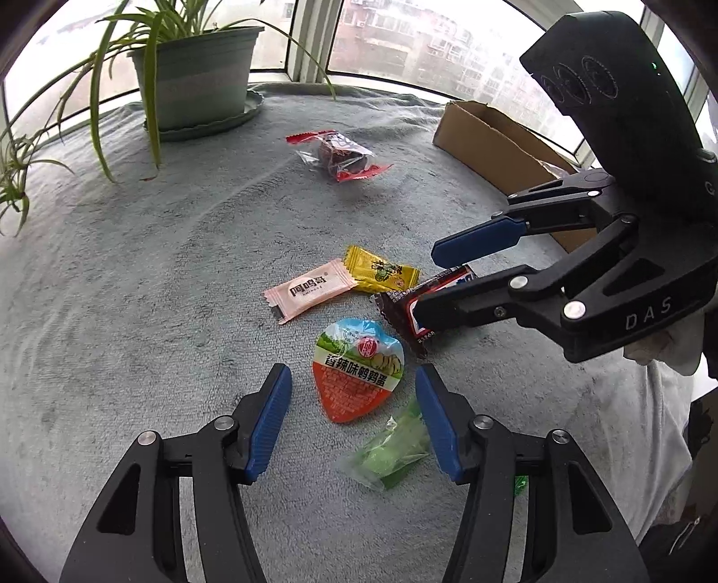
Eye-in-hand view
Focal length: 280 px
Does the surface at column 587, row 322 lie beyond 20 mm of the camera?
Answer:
yes
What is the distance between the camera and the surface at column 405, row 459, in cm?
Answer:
10.5 cm
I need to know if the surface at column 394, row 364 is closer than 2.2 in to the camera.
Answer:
no
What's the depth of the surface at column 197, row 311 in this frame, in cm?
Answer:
12.7 cm
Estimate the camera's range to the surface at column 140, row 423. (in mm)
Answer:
90 mm
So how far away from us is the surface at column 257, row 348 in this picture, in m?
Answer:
0.125 m
